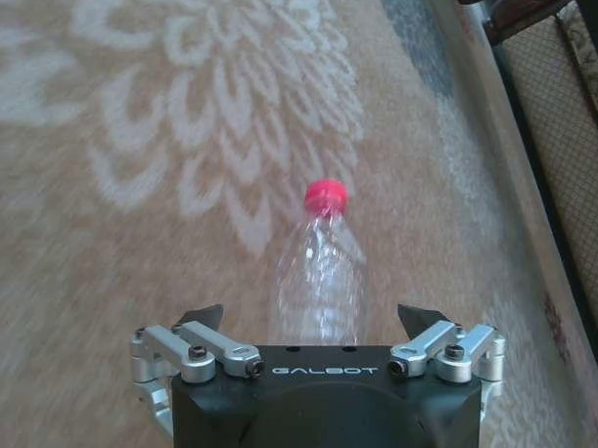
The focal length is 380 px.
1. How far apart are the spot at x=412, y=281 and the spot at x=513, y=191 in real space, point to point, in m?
0.890 metres
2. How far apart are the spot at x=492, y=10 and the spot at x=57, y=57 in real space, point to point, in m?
2.086 metres
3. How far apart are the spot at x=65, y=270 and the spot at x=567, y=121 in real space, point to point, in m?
1.879 metres
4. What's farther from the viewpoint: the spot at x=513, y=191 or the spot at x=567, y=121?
the spot at x=567, y=121
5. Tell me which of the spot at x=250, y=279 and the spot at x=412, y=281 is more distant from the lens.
the spot at x=412, y=281
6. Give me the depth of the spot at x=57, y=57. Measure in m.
0.196 metres
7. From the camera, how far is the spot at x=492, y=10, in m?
1.775 metres
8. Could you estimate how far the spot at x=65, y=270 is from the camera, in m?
0.172 metres
